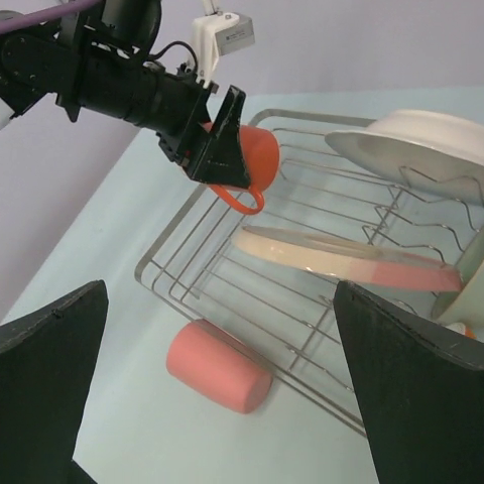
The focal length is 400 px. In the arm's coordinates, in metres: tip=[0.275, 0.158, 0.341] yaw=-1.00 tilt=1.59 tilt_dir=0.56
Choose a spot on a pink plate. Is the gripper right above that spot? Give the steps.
Pink plate: pixel (343, 259)
Going straight down, the gripper lands at: (374, 458)
Gap right in the image ≈ 0.035 m, ignoring height (the point only appears left of the landing spot because of the viewpoint)
Gap up in the image ≈ 0.082 m
Image right, in the arm's axes = (cos(yaw), sin(yaw)) = (cos(-1.00), sin(-1.00)) = (0.540, -0.841)
Image up, in the arm's axes = (-sin(yaw), cos(yaw)) = (0.841, 0.540)
Move = gap right × image right + gap up × image up = 0.035 × (0.540, -0.841) + 0.082 × (0.841, 0.540) = (0.088, 0.015) m
New position = tip + move = (0.275, 0.158) + (0.088, 0.015) = (0.363, 0.173) m
Distance to move = √(0.088² + 0.015²) = 0.089 m
Lined up (within 0.02 m)? 0.089 ≥ 0.02, so no
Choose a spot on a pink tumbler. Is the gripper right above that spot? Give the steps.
Pink tumbler: pixel (202, 358)
Going straight down, the gripper lands at: (374, 458)
Gap right in the image ≈ -0.142 m
Gap up in the image ≈ 0.094 m
Image right, in the arm's axes = (cos(yaw), sin(yaw)) = (cos(-1.00), sin(-1.00)) = (0.540, -0.841)
Image up, in the arm's axes = (-sin(yaw), cos(yaw)) = (0.841, 0.540)
Move = gap right × image right + gap up × image up = -0.142 × (0.540, -0.841) + 0.094 × (0.841, 0.540) = (0.002, 0.170) m
New position = tip + move = (0.275, 0.158) + (0.002, 0.170) = (0.277, 0.328) m
Distance to move = √(0.002² + 0.170²) = 0.170 m
Lined up (within 0.02 m)? 0.170 ≥ 0.02, so no
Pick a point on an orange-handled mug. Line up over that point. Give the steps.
Orange-handled mug: pixel (260, 146)
Going straight down, the gripper lands at: (374, 458)
Gap right in the image ≈ -0.026 m
Gap up in the image ≈ 0.289 m
Image right, in the arm's axes = (cos(yaw), sin(yaw)) = (cos(-1.00), sin(-1.00)) = (0.540, -0.841)
Image up, in the arm's axes = (-sin(yaw), cos(yaw)) = (0.841, 0.540)
Move = gap right × image right + gap up × image up = -0.026 × (0.540, -0.841) + 0.289 × (0.841, 0.540) = (0.229, 0.178) m
New position = tip + move = (0.275, 0.158) + (0.229, 0.178) = (0.504, 0.336) m
Distance to move = √(0.229² + 0.178²) = 0.290 m
Lined up already (within 0.02 m)? 0.290 ≥ 0.02, so no
